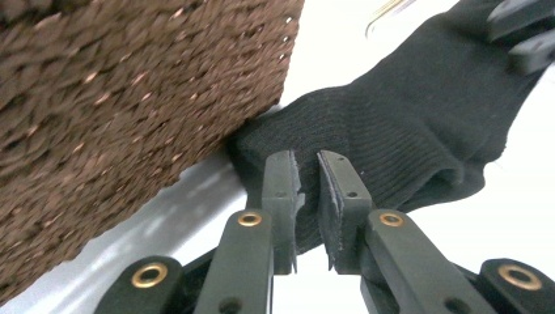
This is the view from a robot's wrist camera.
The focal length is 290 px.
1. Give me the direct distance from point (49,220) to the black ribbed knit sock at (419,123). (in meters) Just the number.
0.176
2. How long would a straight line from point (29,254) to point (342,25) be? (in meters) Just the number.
0.227
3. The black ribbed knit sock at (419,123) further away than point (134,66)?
Yep
